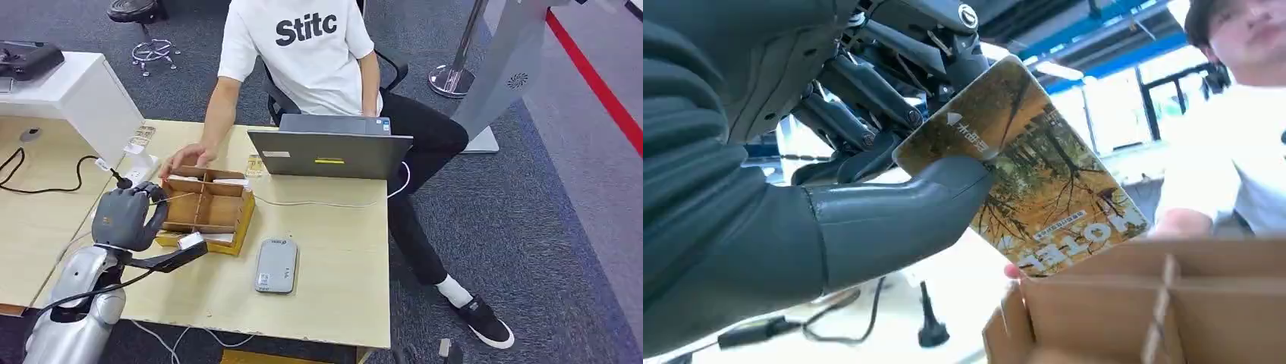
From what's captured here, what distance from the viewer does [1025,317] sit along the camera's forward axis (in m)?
0.23

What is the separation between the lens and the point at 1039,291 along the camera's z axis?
22.4 centimetres

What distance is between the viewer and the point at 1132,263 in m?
0.20

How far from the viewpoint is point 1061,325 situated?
0.22m
